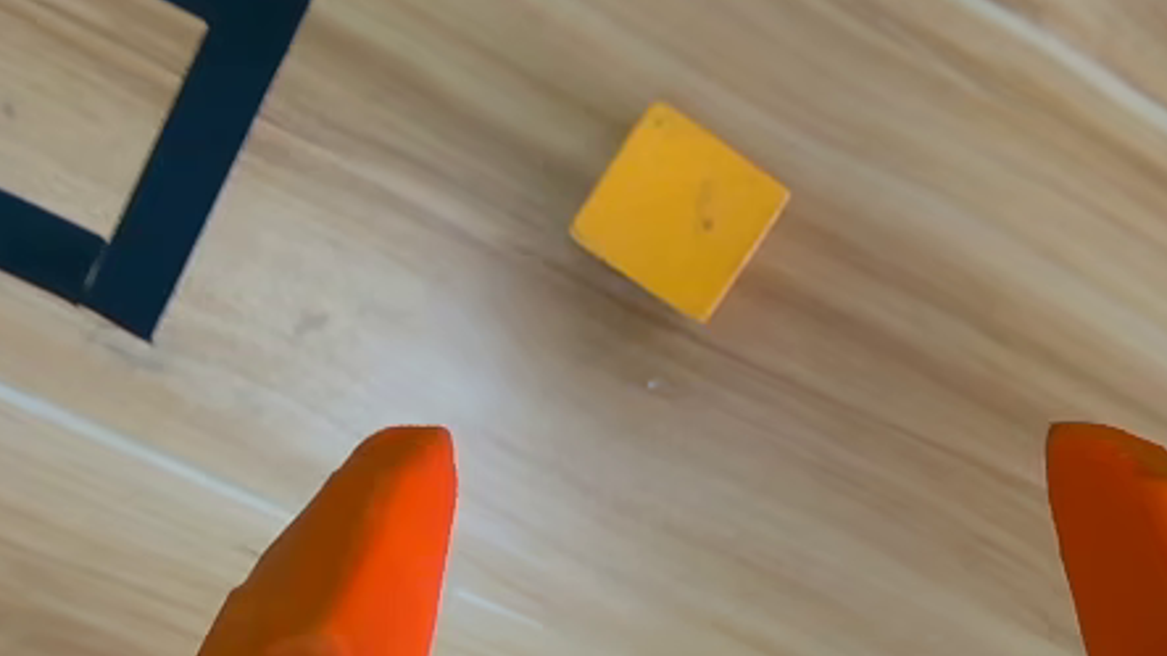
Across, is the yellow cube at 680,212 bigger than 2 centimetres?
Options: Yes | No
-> Yes
